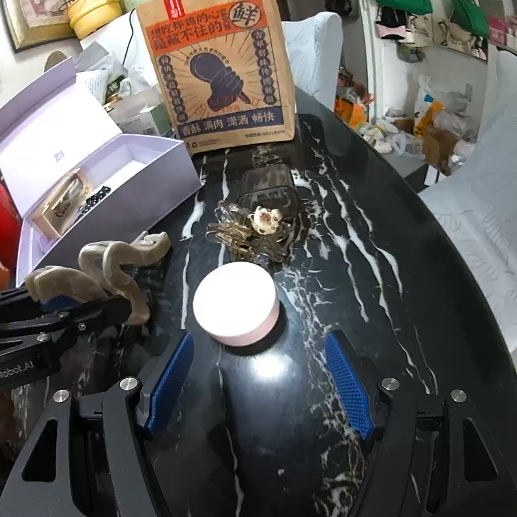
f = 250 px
gripper aperture needed for the round pink tin?

approx. 4.8 centimetres

How far does the camera sit from the printed paper bag?

approx. 21.8 centimetres

